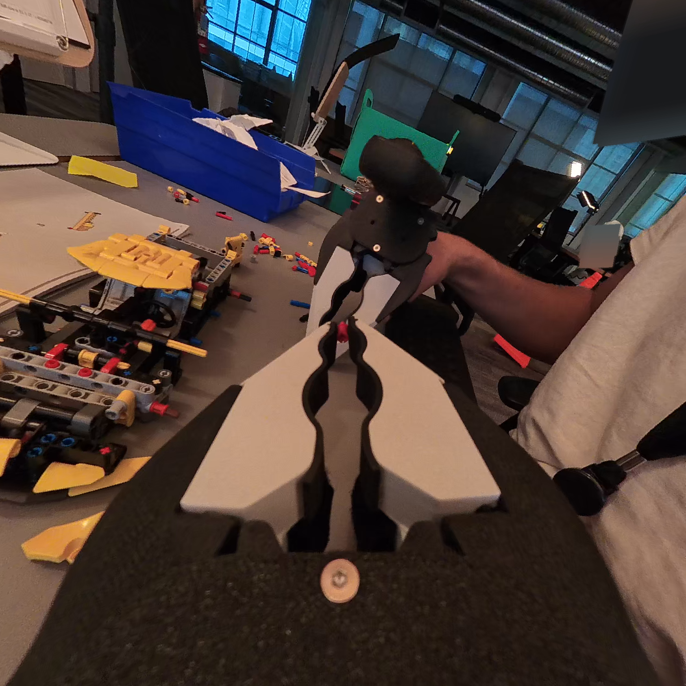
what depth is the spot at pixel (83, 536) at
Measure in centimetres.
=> The spot at pixel (83, 536) has a depth from the camera of 13.7 centimetres.
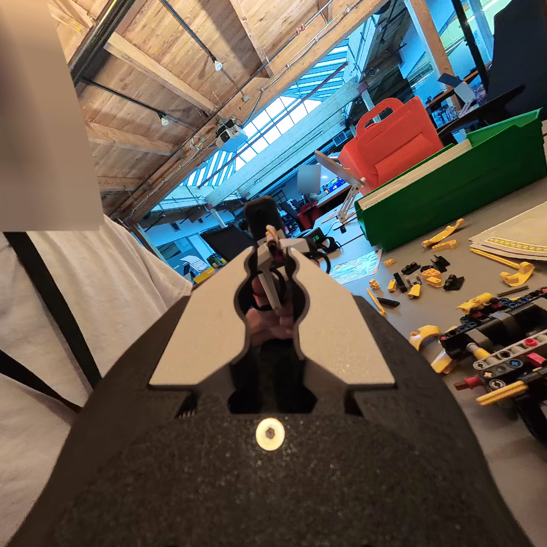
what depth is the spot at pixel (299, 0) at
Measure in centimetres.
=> The spot at pixel (299, 0) has a depth from the camera of 364.7 centimetres.
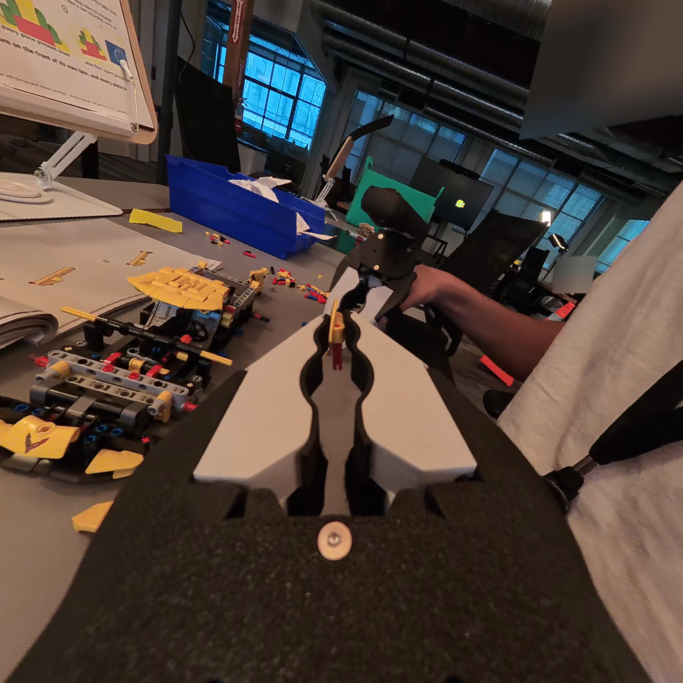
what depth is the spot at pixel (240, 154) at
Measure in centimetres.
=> The spot at pixel (240, 154) has a depth from the camera of 484.2 centimetres.
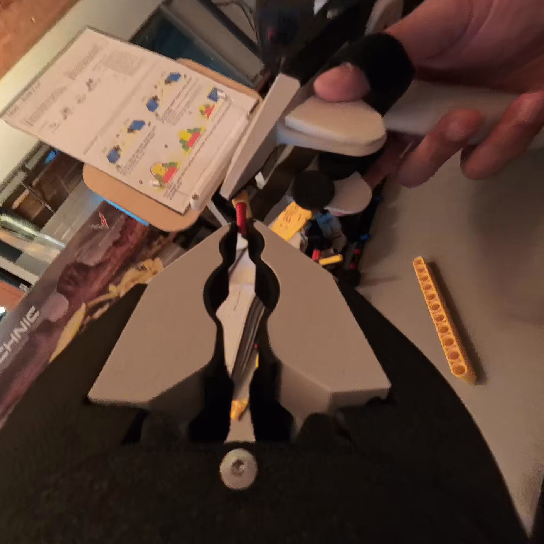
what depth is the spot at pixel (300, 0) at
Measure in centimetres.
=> The spot at pixel (300, 0) has a depth from the camera of 19.6 centimetres.
